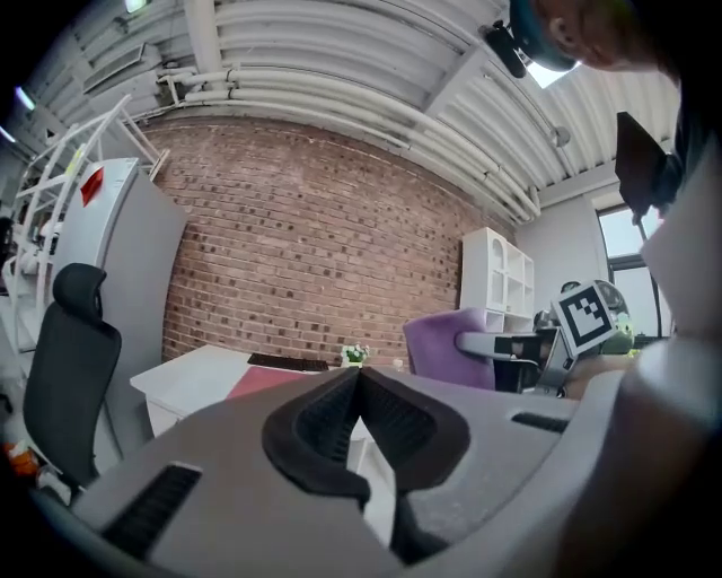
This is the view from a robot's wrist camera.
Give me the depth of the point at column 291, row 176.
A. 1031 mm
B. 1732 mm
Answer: A
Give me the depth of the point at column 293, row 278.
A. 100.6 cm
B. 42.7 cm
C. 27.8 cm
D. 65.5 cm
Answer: A
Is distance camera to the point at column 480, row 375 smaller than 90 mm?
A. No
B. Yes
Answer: A
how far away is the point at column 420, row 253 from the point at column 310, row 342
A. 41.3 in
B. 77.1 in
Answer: A
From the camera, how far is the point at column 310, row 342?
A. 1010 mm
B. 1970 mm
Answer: A
